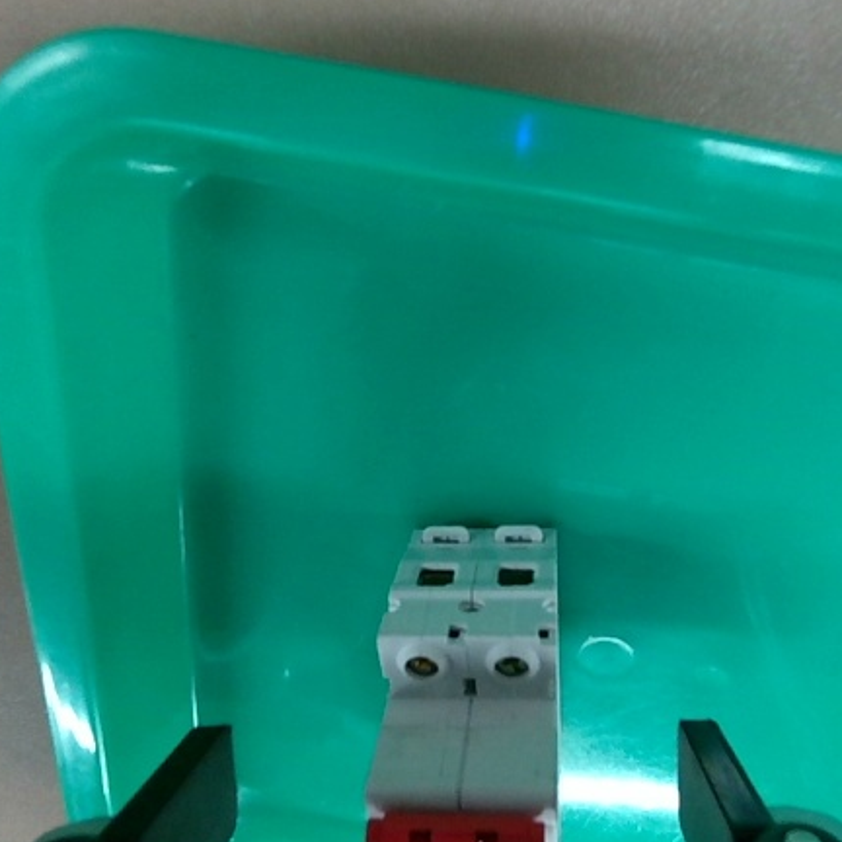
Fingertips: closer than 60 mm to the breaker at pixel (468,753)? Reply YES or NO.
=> YES.
